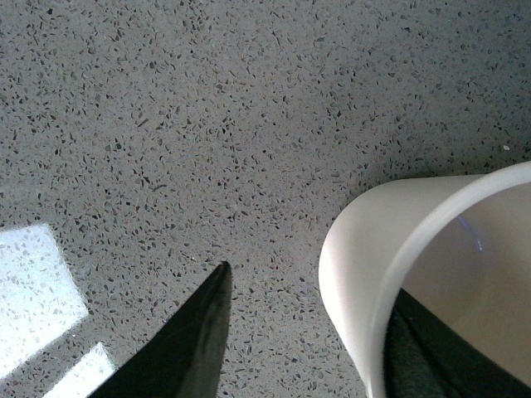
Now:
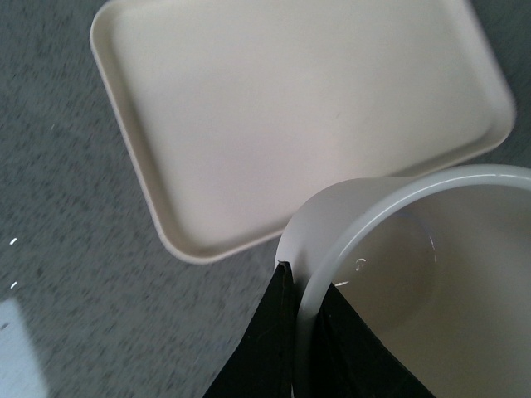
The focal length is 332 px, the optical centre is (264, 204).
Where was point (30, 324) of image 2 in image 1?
out of view
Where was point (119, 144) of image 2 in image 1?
out of view
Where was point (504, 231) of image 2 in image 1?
out of view
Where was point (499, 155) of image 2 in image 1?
out of view
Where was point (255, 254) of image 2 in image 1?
out of view
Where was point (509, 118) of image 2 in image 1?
out of view
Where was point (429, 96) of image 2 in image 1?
out of view
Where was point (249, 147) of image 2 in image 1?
out of view
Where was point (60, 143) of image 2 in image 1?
out of view
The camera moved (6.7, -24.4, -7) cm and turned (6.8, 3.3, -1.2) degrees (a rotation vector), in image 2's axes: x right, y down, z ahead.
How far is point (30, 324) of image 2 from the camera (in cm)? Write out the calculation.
Same point in image 1: out of view, so can't triangulate
Depth by eye: about 23.7 cm
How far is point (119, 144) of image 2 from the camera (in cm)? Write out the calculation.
Same point in image 1: out of view, so can't triangulate
Depth by eye: about 25.8 cm
